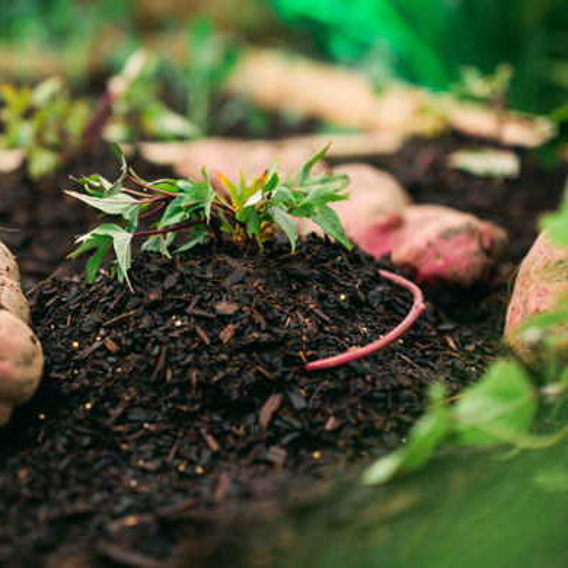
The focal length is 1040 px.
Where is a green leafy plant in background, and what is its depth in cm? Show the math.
Position in the image: (204, 211)
Edges: (79, 238), (347, 197)
Apparent span = √((347 − 79)² + (238 − 197)²) = 271 px
Physical span ≈ 16.2 cm
Distance = focal length × physical span ÷ apparent span = 1040 × 16.2 ÷ 271 = 62.2 cm
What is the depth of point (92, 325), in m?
0.63
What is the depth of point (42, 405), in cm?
59.9
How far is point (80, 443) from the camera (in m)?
0.58
